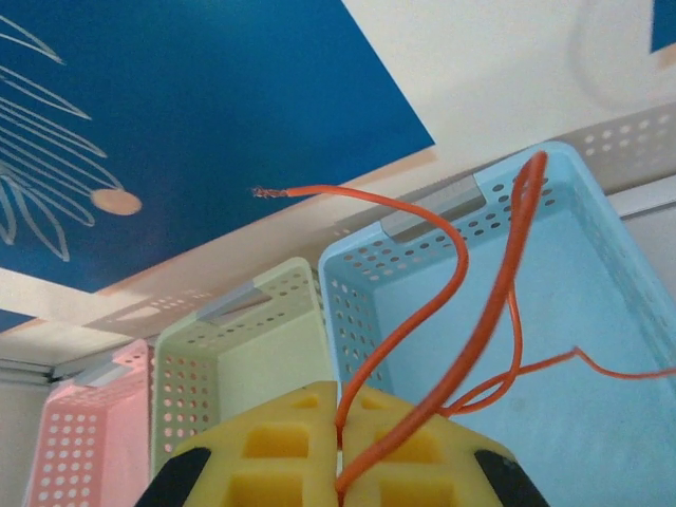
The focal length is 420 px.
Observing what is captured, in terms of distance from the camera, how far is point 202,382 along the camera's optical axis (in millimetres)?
464

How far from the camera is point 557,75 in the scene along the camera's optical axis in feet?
0.774

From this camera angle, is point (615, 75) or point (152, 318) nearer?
point (615, 75)

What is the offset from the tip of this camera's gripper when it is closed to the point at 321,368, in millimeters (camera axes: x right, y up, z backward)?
(-15, -80, -317)

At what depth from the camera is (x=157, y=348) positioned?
0.437m

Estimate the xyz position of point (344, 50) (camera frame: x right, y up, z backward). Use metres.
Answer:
(0.005, 0.106, -0.214)

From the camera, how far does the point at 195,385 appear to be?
1.498ft

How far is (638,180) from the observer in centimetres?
33.1

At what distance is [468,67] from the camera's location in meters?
0.227

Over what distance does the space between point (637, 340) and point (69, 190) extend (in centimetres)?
41.7

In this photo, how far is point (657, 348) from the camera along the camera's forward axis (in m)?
0.260

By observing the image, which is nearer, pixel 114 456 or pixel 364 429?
pixel 364 429

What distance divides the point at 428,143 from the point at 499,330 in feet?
0.529

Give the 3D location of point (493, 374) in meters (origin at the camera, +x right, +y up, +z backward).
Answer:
(0.123, -0.094, -0.322)

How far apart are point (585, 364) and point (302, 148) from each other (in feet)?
0.819

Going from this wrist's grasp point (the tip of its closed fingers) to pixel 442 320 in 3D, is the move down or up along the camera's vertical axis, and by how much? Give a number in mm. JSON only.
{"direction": "down", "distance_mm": 25}

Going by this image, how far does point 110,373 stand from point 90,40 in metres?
0.416

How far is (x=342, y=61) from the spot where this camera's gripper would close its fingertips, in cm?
18.5

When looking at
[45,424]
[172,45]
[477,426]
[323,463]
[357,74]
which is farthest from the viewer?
[45,424]

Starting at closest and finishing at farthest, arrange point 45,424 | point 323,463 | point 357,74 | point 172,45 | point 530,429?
1. point 323,463
2. point 172,45
3. point 357,74
4. point 530,429
5. point 45,424

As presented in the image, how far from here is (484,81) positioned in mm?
237

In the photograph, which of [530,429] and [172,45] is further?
[530,429]

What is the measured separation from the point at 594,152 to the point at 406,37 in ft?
0.584

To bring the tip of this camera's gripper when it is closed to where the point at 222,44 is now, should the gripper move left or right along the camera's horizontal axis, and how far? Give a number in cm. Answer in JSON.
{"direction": "left", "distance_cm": 5.9}

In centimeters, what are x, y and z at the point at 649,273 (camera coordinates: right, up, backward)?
(17.1, -1.1, -22.5)

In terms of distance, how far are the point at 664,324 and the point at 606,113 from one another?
135mm

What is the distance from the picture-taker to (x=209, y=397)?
462mm
